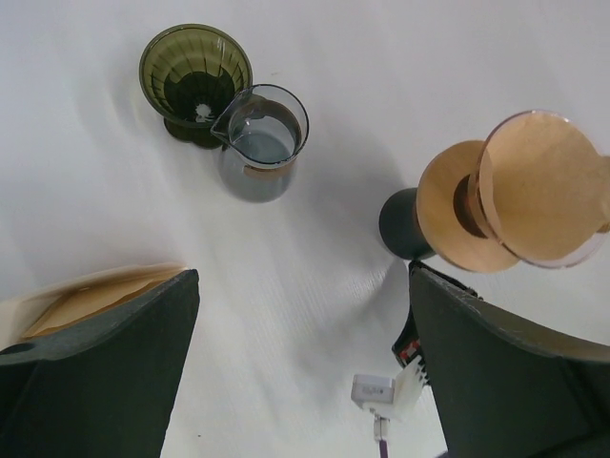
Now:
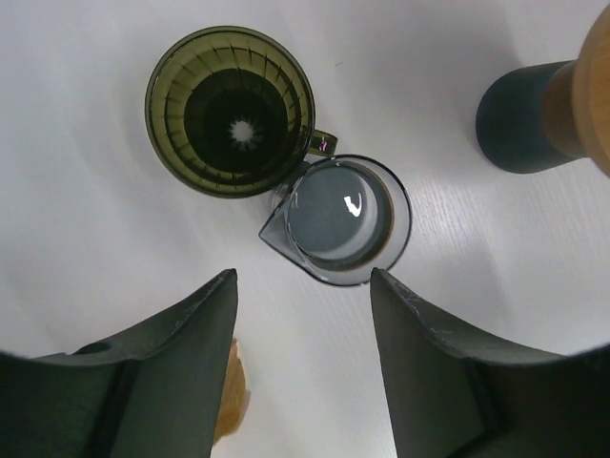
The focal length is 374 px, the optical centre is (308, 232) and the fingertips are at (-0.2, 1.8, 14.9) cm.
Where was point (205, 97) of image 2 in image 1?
[180, 75]
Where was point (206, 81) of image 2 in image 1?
[182, 64]
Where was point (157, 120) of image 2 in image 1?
[147, 76]
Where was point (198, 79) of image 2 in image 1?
[176, 60]
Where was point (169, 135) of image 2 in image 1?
[153, 88]
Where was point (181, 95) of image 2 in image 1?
[164, 67]
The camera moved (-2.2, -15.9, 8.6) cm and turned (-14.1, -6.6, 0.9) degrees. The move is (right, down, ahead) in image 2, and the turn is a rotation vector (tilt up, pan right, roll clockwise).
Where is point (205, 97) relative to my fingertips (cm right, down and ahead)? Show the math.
In image 1: (180, 75)
Lens distortion: small
Without the rotation = (180, 75) rotated by (14.1, 6.6, -0.9) degrees = (208, -38)
Shift in y = -38 − 97 = -135 px
Pixels from centre = -38 − 232 = -270 px
Depth = (focal length × move down − pixels from centre × move ahead) ÷ shift = (374 × (-15.9) − (-270) × 8.6) ÷ (-135) = (-5946.6 − (-2322)) ÷ (-135) = -3624.6 ÷ (-135) = 26.8 cm
Right of the camera = (x − centre x) × depth ÷ focal length = (205 − 308) × 26.8 ÷ 374 = -7.4 cm
Down from the camera = (y − centre y) × depth ÷ focal length = (97 − 232) × 26.8 ÷ 374 = -9.7 cm
From the fingertips = (right, down, depth) − fingertips = (-7.4, -9.7, 26.8) − (-0.2, 1.8, 14.9) = (-7.2, -11.5, 11.9) cm
Between the fingers? no
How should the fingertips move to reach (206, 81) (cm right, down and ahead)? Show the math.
In image 1: (182, 64)
Lens distortion: small
Without the rotation = (182, 64) rotated by (14.1, 6.6, -0.9) degrees = (209, -52)
Shift in y = -52 − 81 = -133 px
Pixels from centre = -52 − 232 = -284 px
Depth = (focal length × move down − pixels from centre × move ahead) ÷ shift = (374 × (-15.9) − (-284) × 8.6) ÷ (-133) = (-5946.6 − (-2442.4)) ÷ (-133) = -3504.2 ÷ (-133) = 26.3 cm
Right of the camera = (x − centre x) × depth ÷ focal length = (206 − 308) × 26.3 ÷ 374 = -7.2 cm
Down from the camera = (y − centre y) × depth ÷ focal length = (81 − 232) × 26.3 ÷ 374 = -10.6 cm
From the fingertips = (right, down, depth) − fingertips = (-7.2, -10.6, 26.3) − (-0.2, 1.8, 14.9) = (-7.0, -12.4, 11.4) cm
Between the fingers? no
